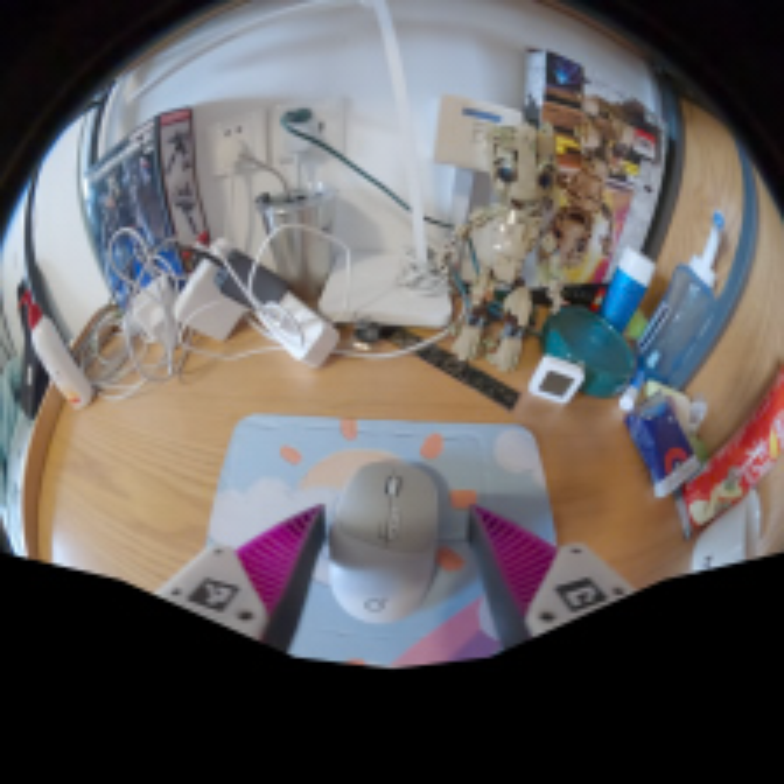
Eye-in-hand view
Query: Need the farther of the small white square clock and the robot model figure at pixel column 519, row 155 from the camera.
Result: the small white square clock
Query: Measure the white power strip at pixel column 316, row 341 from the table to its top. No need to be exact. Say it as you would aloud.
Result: fifty millimetres
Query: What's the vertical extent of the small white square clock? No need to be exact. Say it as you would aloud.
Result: forty-eight millimetres
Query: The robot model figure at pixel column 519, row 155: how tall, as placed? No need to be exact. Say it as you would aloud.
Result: two hundred eighteen millimetres
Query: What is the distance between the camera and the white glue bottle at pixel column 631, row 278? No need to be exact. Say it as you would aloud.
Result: two hundred sixty-four millimetres
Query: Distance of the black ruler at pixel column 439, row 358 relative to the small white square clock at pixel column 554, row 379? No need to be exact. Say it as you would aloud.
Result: one hundred nineteen millimetres
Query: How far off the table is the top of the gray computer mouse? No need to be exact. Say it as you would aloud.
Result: fifty-eight millimetres
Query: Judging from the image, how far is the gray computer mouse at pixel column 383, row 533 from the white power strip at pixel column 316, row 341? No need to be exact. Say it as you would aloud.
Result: one hundred seventy-eight millimetres
